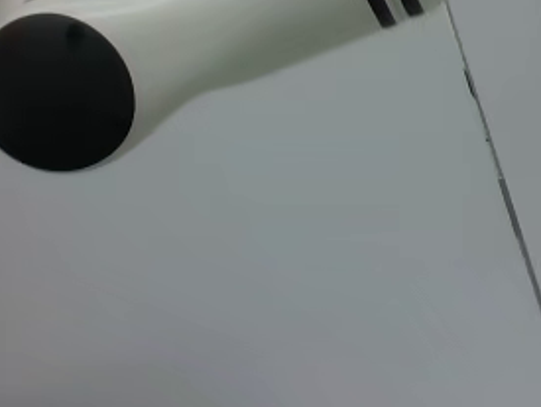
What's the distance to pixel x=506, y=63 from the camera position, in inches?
roughly 33.2 inches

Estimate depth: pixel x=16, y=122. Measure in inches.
roughly 18.3 inches

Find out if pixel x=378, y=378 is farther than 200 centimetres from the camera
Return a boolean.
false

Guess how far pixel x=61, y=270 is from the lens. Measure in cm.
roughly 87.2 centimetres

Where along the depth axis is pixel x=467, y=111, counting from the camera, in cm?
roughly 84.7 centimetres

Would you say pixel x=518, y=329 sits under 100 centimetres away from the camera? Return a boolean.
true

